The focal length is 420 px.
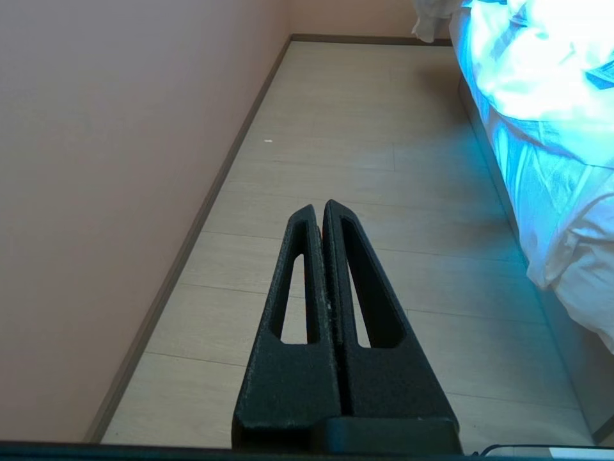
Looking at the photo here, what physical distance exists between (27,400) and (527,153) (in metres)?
0.841

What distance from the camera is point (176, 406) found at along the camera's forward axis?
0.790m

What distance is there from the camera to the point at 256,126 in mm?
1664

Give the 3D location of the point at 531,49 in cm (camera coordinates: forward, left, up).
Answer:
(72.7, -37.8, 30.6)

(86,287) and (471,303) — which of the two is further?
(471,303)

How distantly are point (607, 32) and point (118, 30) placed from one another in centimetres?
74.1

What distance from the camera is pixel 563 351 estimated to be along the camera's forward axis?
0.882 meters

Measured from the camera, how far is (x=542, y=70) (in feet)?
2.189

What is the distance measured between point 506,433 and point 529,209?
418mm

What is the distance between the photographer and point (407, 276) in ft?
3.525

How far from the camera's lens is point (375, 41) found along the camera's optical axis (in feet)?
8.262

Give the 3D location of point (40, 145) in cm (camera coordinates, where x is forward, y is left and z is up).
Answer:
(54.1, 35.9, 11.5)

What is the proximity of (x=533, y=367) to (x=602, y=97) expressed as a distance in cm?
57.8

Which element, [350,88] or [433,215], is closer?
[433,215]

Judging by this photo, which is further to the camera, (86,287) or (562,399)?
(562,399)

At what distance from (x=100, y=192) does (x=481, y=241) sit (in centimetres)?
97.3

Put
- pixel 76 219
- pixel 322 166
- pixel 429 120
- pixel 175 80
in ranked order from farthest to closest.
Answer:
1. pixel 429 120
2. pixel 322 166
3. pixel 175 80
4. pixel 76 219

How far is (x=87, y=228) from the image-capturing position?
0.659 m

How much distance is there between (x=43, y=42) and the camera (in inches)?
21.00

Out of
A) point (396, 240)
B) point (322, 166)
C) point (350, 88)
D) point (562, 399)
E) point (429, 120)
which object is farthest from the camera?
point (350, 88)

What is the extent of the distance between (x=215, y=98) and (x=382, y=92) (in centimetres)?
97.5

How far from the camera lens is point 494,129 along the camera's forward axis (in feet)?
3.080

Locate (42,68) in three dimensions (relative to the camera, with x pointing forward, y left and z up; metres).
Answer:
(0.534, 0.351, 0.215)
